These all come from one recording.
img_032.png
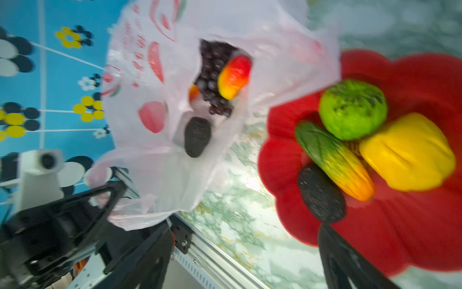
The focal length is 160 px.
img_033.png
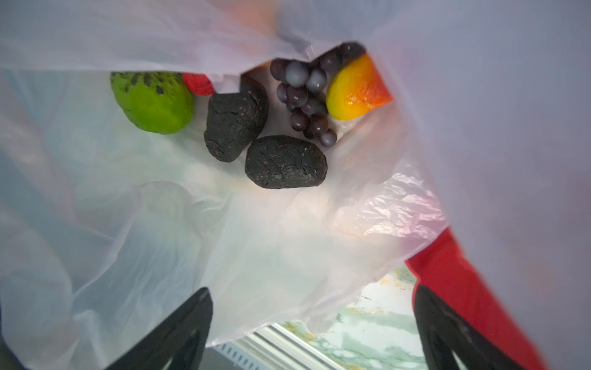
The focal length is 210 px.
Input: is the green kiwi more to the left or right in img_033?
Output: left
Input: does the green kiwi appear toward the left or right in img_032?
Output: right
